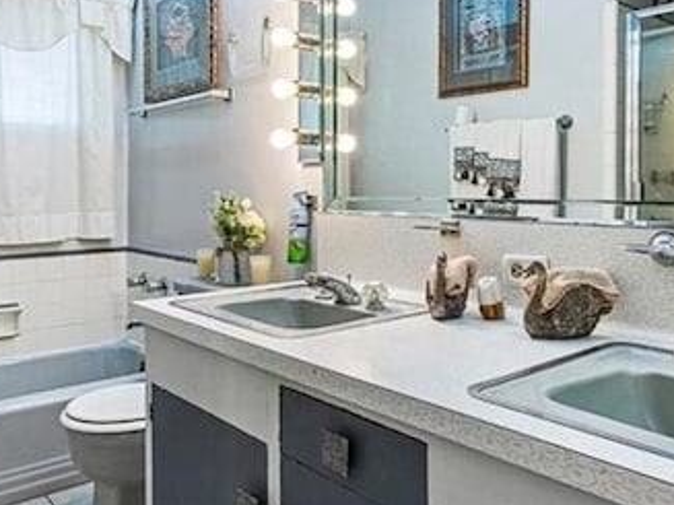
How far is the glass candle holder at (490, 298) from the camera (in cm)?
150.0
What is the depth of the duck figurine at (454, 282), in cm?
153.3
